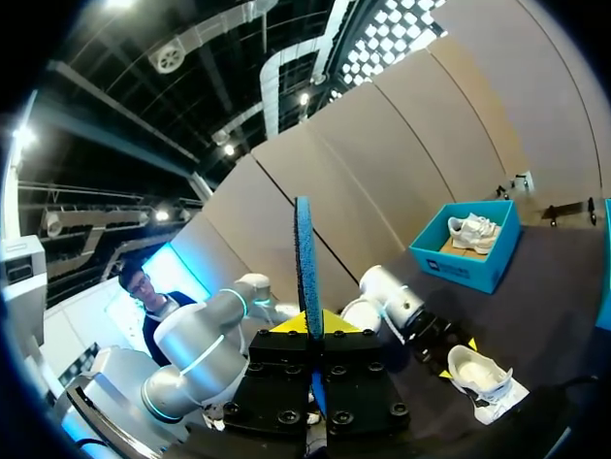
the spot at <355, 277> distance from lens: 1.8 m
depth reading for the spot at <228, 373>: 0.3 m
the spot at <270, 156> depth: 1.6 m
the spot at <265, 186> distance from lens: 1.6 m
the spot at <355, 277> ↔ the spot at <387, 153> distance: 1.2 m
